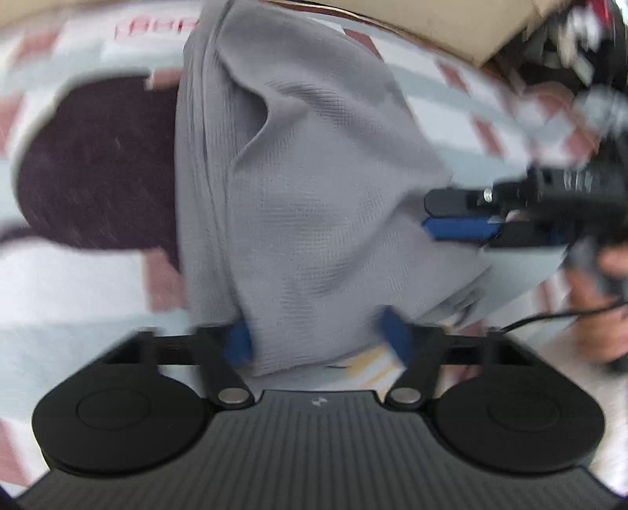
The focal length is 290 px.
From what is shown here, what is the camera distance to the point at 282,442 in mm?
47

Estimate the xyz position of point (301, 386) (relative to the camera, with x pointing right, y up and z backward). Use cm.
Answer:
(-1.1, -7.9, -15.2)

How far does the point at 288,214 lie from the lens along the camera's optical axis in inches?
5.64

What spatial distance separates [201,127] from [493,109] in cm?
46.5

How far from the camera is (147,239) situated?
5.58 inches

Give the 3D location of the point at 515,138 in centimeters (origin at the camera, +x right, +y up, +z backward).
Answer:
(33.0, 18.6, -38.5)

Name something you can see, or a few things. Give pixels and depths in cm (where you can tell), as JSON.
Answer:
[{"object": "striped sheet", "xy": [71, 290]}, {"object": "grey knit garment", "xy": [306, 177]}, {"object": "maroon cloth", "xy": [98, 165], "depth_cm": 14.0}]

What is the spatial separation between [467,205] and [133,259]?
0.205 m

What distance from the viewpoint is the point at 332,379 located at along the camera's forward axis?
0.161m

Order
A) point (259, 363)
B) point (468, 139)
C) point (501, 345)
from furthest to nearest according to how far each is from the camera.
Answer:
point (468, 139) > point (259, 363) > point (501, 345)

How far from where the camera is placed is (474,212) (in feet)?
0.553

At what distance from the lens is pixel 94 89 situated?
15.1cm

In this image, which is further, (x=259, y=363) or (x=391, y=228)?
(x=391, y=228)

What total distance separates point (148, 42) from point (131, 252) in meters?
0.207

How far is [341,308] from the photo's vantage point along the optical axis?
14.7 cm

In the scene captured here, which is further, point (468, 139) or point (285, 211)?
point (468, 139)

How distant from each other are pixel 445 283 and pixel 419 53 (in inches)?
13.91

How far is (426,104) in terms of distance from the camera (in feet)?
0.937
